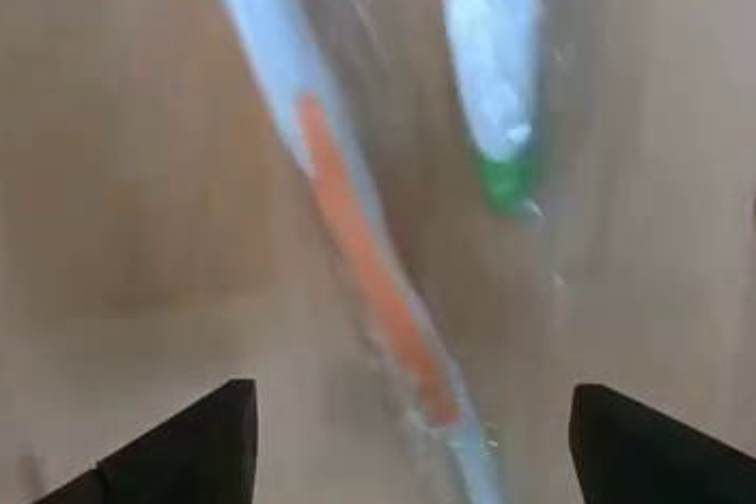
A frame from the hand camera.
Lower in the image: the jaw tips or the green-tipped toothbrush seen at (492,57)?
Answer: the jaw tips
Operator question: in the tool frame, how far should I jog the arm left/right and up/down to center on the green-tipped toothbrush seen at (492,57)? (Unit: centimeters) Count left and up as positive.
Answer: [-1.2, 5.4]
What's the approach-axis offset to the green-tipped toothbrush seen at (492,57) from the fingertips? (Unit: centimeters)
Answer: 1.8
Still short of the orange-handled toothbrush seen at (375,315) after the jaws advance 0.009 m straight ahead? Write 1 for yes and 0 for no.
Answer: 1
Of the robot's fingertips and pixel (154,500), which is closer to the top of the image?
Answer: the robot's fingertips
